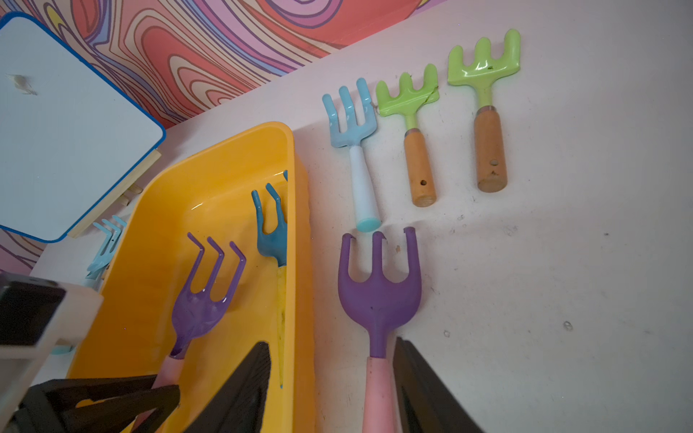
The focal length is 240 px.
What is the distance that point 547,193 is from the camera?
215 millimetres

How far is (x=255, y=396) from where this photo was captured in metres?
0.078

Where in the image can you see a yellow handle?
(282, 307)

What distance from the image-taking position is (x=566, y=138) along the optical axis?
0.231 metres

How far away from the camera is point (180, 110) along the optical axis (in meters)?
0.578

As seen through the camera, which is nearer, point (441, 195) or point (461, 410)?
point (461, 410)

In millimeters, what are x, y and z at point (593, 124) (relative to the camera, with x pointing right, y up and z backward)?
(242, 80, -228)

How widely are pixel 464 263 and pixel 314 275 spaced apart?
0.474 feet

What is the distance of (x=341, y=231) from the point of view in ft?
0.890

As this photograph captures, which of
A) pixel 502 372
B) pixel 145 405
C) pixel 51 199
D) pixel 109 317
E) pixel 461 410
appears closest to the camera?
pixel 461 410

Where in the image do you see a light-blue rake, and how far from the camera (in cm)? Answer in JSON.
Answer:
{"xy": [353, 124], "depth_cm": 33.2}

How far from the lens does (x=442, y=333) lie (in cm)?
19.5

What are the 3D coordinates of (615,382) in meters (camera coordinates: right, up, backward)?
(0.174, -0.097, -0.151)

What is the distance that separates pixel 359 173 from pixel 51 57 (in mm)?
482

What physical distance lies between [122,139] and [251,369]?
1.769 ft

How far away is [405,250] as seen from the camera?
23.6 cm

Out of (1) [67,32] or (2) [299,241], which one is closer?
(2) [299,241]

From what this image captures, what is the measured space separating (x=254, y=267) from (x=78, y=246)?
1.450ft

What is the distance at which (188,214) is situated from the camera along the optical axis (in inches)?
14.68

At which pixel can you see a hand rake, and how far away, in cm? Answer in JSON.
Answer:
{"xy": [202, 312], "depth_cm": 24.7}
